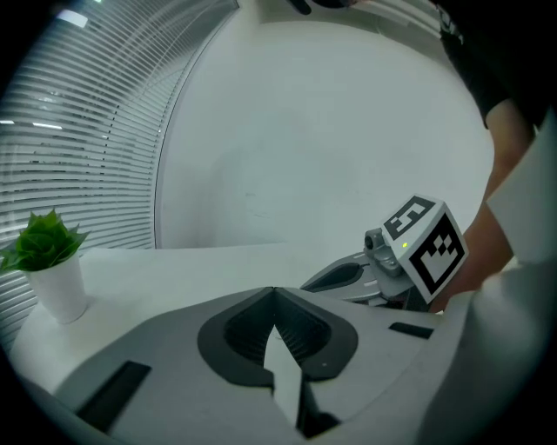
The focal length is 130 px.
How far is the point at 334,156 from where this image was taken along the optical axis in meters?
0.60

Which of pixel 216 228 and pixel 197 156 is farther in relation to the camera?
pixel 216 228

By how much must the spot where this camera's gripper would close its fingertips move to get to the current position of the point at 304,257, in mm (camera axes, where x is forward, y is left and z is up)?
(431, -102, -95)

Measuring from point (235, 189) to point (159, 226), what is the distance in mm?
445

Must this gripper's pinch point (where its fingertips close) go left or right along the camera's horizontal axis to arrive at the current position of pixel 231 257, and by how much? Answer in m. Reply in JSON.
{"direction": "left", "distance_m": 0.167}

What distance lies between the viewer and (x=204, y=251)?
421 mm

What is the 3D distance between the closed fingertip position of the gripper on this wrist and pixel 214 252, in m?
0.40

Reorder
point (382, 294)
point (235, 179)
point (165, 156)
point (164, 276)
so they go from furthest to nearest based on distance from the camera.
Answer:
point (235, 179) > point (165, 156) > point (164, 276) > point (382, 294)

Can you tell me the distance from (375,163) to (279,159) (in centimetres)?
50.4

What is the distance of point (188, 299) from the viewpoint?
0.20 meters

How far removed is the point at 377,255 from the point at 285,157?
64.9cm

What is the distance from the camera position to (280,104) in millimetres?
577

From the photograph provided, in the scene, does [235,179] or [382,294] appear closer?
[382,294]

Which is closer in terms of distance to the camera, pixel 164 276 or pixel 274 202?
pixel 164 276

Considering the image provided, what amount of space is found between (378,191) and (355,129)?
1.132 feet

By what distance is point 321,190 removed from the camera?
0.64 meters

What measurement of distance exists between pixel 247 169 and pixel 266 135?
0.22 meters

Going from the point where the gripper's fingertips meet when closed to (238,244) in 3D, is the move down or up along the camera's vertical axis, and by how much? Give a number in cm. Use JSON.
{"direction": "down", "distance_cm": 8.1}

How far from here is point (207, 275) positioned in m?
0.29

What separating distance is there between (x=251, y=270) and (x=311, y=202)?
1.483 ft

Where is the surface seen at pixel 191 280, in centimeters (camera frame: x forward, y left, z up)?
(26.1, 20.2, -13.5)

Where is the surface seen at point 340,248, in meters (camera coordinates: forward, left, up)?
(0.638, -0.325, -0.132)

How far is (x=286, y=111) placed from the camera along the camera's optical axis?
0.58 meters

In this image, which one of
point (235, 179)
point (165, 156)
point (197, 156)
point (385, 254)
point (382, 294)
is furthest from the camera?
point (235, 179)

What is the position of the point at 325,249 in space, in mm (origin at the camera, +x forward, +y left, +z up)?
(661, -246, -143)

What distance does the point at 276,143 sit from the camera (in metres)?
0.64

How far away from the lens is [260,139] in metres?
0.64
